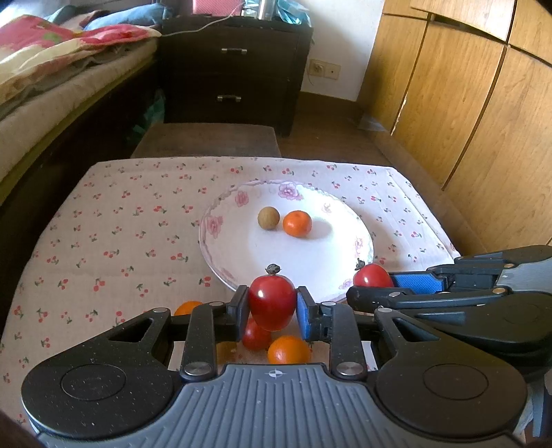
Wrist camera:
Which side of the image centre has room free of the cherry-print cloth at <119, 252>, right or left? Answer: right
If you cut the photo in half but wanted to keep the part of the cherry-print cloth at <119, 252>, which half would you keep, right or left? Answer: left
